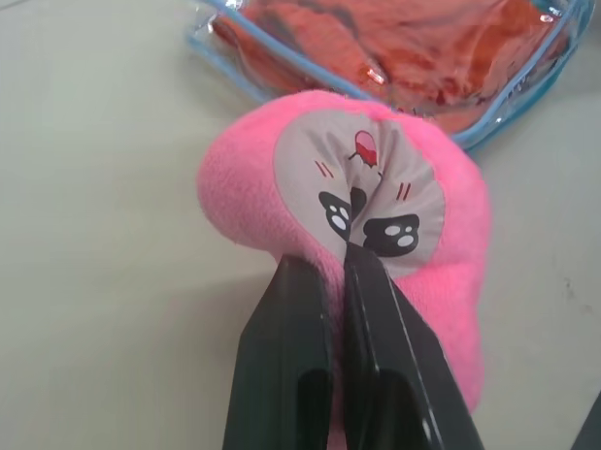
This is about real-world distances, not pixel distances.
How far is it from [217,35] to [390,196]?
0.178 meters

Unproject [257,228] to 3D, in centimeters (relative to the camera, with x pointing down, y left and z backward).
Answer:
(0.1, 1.0, -8.5)

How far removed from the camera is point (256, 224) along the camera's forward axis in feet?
0.277

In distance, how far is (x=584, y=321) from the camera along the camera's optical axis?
165mm

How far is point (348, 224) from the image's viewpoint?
90 millimetres

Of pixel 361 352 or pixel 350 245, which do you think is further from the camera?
pixel 350 245

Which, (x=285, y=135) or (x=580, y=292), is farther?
(x=580, y=292)

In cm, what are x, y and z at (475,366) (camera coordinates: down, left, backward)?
(3.6, -4.5, -9.7)

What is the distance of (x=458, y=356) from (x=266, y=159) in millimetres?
67

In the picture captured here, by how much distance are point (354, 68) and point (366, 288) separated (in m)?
0.164

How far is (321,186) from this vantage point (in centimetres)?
8.8

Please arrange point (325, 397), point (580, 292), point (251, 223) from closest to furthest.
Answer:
point (325, 397) → point (251, 223) → point (580, 292)

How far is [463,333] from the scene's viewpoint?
0.097 meters

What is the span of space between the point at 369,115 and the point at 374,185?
0.024 metres

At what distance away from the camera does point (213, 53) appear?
0.745ft

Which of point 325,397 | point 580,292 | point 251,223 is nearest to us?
point 325,397

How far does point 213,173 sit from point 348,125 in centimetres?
4.3

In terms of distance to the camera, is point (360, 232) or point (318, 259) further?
point (360, 232)

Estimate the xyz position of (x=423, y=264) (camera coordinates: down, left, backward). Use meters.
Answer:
(0.011, -0.033, -0.103)

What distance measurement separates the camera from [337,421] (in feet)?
0.228

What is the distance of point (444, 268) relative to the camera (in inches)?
4.10

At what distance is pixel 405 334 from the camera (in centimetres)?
6.3

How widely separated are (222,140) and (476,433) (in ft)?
0.256
